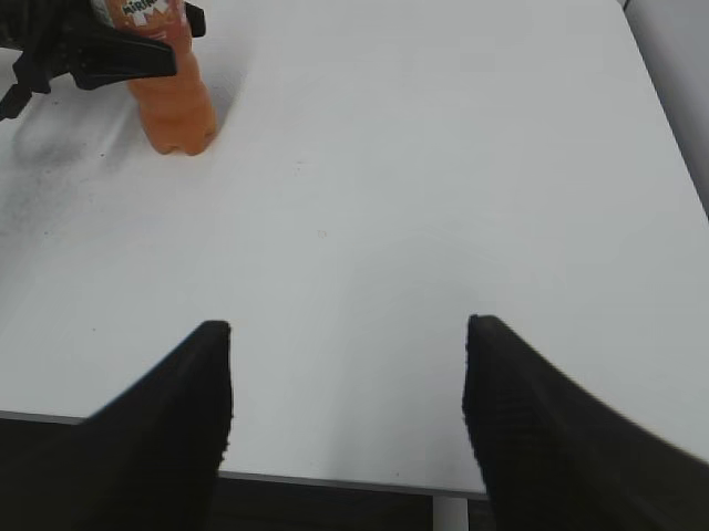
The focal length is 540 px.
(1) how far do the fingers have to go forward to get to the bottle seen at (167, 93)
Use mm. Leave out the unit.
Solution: 357
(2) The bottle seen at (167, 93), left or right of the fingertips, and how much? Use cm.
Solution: 14.2 left
